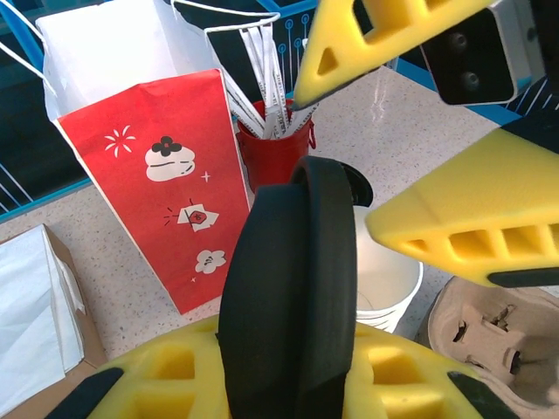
**Question:** Please report the distance between the lens and the point at (237, 333). Answer in a sentence.
**Answer:** The point at (237, 333) is at a depth of 69mm.

**Question:** Please report the distance between the lens and the point at (480, 141). Answer in a sentence.
**Answer:** The point at (480, 141) is at a depth of 115mm.

**Question:** Please report the distance between the lens and the point at (453, 153). Answer in a sentence.
**Answer:** The point at (453, 153) is at a depth of 552mm.

**Question:** Please report the distance between the lens and the point at (417, 276). Answer in a sentence.
**Answer:** The point at (417, 276) is at a depth of 224mm.

**Question:** Please report the distance between the lens and the point at (486, 230). Answer in a sentence.
**Answer:** The point at (486, 230) is at a depth of 88mm.

**Question:** Please report the distance between the lens and the point at (229, 380). Answer in a sentence.
**Answer:** The point at (229, 380) is at a depth of 64mm.

**Question:** what is distance of the point at (290, 67) to the camera
Answer in a sentence.
**Answer:** The distance from the camera to the point at (290, 67) is 684mm.

**Question:** Measure how far the point at (480, 141) and the point at (237, 333) are from each other. Answer in a sentence.
**Answer:** The vector from the point at (480, 141) to the point at (237, 333) has a length of 102mm.

